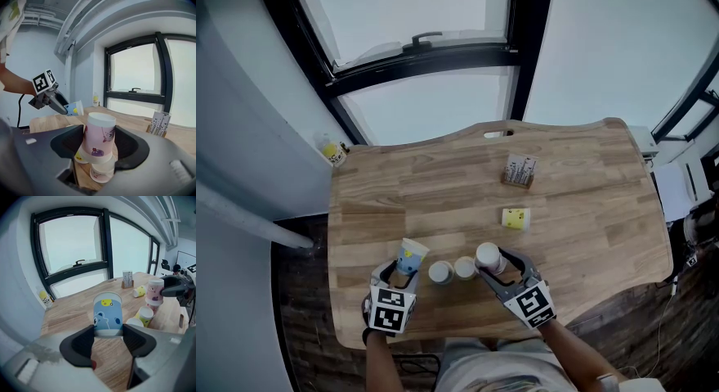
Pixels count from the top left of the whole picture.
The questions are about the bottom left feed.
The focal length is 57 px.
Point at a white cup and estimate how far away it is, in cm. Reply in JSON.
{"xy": [135, 322], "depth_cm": 15.6}
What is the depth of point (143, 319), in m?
0.175
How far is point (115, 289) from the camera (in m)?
0.470
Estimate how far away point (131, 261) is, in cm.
109.8
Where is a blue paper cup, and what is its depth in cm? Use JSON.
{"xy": [108, 310], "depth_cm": 9.5}
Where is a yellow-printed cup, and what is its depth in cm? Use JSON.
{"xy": [146, 315], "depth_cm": 16.6}
